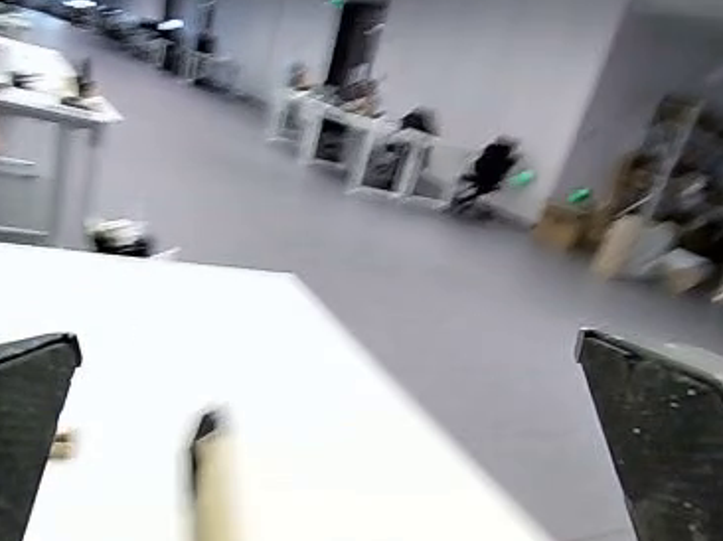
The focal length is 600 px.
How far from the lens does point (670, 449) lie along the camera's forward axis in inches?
3.03

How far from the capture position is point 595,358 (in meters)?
0.10

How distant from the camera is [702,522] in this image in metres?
0.07

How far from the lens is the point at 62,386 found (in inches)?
3.55

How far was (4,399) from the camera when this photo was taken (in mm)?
73

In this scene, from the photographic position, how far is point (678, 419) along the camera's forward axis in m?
0.08
